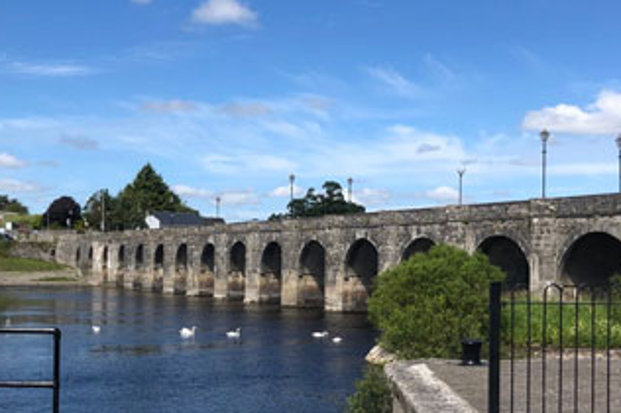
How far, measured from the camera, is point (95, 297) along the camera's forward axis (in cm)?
6920

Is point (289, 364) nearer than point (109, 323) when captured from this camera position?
Yes

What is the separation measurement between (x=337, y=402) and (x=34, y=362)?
13.0 metres

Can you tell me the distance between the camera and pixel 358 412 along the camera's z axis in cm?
1634

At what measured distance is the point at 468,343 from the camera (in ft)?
50.5

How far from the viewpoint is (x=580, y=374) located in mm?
14887

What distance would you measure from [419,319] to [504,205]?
60.0 ft

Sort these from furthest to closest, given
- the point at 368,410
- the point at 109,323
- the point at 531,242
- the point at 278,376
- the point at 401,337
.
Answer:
the point at 109,323
the point at 531,242
the point at 278,376
the point at 401,337
the point at 368,410

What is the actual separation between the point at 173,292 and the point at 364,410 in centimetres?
6139

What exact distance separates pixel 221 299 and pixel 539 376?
173 ft

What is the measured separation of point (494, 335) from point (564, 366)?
992 centimetres

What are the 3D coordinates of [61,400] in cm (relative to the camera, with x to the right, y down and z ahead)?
(-672, 523, 2263)

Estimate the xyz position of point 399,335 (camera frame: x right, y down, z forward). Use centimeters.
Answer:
(231, 335, 2209)

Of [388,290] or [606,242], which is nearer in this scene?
[388,290]

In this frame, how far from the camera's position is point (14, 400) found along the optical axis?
2240 centimetres

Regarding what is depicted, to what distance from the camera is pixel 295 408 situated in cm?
2206

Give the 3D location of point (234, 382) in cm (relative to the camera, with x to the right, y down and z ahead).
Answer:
(-234, 545, 2610)

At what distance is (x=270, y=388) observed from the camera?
82.2ft

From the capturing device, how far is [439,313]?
2186 centimetres

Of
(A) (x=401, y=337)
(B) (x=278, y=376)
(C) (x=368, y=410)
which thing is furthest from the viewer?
(B) (x=278, y=376)

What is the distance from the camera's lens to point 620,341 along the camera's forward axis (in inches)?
878

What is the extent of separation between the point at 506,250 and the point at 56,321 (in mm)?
25000

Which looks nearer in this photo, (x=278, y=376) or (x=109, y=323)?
(x=278, y=376)
